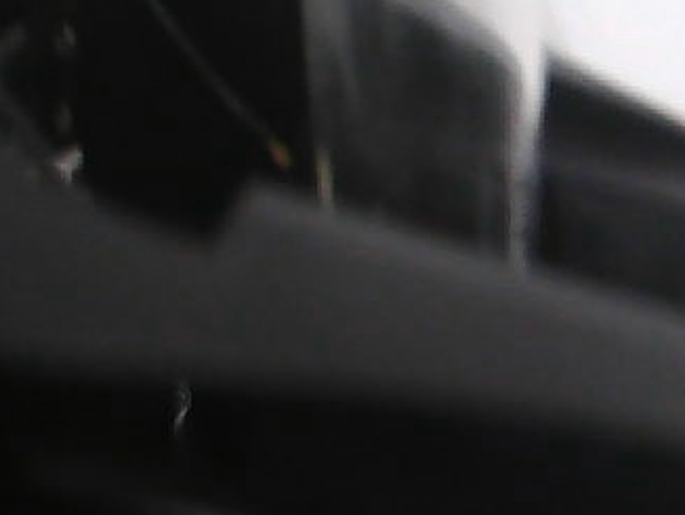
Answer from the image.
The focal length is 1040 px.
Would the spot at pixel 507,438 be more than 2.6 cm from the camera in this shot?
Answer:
yes
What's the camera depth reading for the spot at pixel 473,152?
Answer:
8 cm
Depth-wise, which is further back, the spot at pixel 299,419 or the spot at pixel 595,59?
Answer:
the spot at pixel 595,59
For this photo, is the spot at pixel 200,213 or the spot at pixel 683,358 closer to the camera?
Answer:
the spot at pixel 683,358
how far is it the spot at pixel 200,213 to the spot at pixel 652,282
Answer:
6 cm
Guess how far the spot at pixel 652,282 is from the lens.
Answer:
10 cm
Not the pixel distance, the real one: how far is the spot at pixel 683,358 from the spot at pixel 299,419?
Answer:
2 cm
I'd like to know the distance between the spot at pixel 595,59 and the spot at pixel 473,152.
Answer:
78 cm
